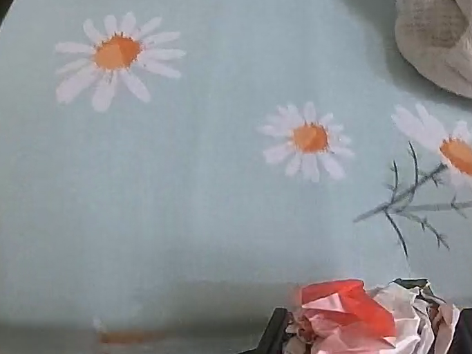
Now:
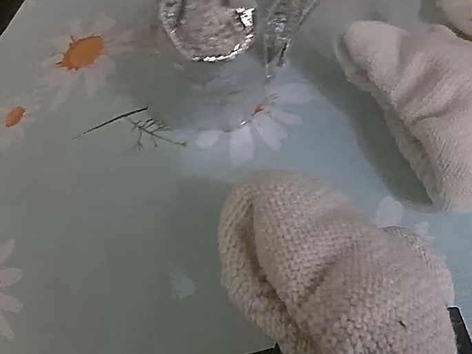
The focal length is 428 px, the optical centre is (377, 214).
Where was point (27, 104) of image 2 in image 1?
out of view
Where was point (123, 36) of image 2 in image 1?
out of view
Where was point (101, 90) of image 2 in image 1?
out of view
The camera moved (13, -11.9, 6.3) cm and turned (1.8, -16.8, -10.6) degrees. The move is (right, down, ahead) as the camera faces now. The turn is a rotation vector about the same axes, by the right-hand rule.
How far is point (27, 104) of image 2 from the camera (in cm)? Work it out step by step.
Match in image 1: out of view, so can't triangulate
Depth ≈ 16.5 cm
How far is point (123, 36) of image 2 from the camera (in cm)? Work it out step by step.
Match in image 1: out of view, so can't triangulate
Depth ≈ 18.9 cm
